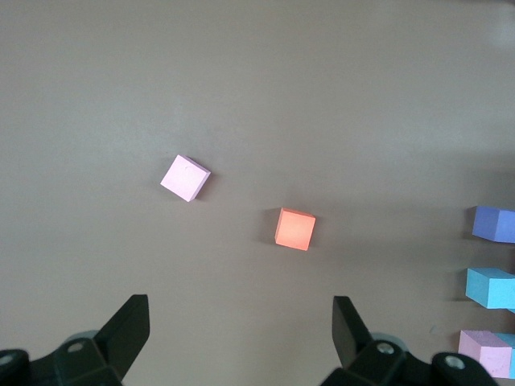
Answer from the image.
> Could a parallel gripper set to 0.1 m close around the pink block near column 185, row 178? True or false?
true
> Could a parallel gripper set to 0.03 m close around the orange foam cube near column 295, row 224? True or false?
false
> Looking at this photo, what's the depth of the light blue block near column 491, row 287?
57.7 cm
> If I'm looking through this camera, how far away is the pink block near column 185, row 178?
55.7 cm
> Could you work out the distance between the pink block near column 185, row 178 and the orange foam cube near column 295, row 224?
21.4 cm
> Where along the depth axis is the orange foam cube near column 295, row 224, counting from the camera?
56.3 cm
